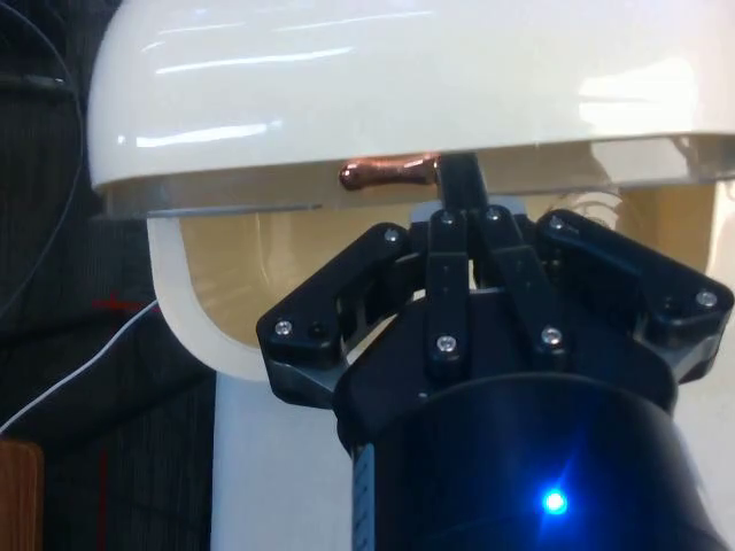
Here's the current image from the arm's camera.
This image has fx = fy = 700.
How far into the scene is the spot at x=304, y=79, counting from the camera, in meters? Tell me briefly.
The z-distance from the camera to the spot at x=304, y=79 is 0.247 meters.
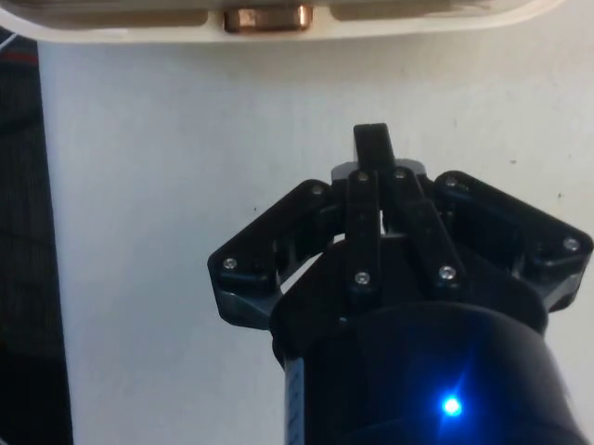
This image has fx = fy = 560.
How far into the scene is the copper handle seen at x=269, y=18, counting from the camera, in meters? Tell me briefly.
The z-distance from the camera to the copper handle seen at x=269, y=18 is 0.276 meters.
